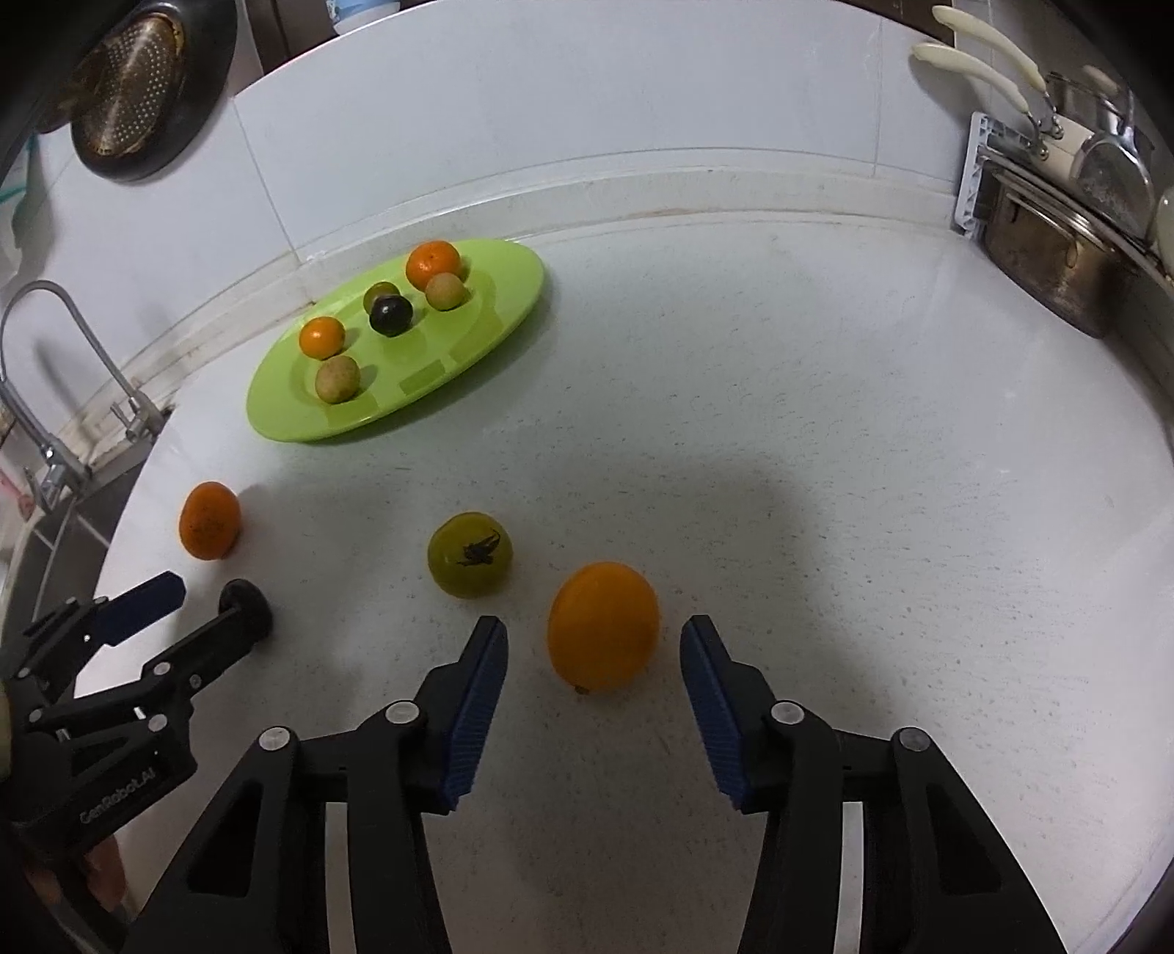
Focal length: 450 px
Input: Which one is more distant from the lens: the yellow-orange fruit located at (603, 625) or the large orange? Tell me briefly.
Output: The large orange is further.
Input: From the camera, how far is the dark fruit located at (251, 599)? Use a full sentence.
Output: The camera is 6 in from the dark fruit located at (251, 599).
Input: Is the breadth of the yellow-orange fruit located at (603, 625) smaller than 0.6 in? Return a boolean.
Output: False
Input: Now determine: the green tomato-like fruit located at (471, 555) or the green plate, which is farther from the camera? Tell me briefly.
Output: Farther: the green plate
